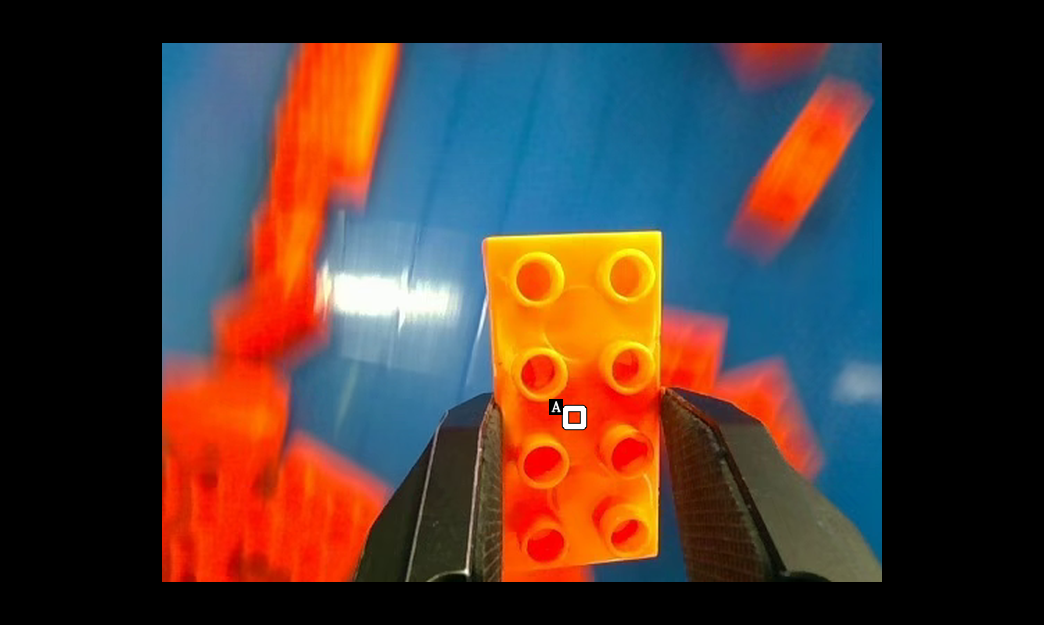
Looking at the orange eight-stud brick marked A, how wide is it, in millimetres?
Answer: 28 millimeters
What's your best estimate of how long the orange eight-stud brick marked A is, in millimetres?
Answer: 58 millimeters
